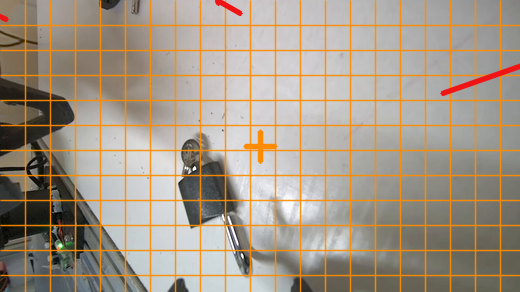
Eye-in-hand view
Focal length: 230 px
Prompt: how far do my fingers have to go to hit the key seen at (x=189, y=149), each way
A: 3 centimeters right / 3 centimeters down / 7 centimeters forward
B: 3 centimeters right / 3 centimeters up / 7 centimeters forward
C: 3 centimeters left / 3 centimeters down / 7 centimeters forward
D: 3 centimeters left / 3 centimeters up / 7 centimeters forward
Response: D

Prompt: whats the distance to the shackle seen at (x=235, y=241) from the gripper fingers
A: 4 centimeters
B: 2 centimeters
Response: A

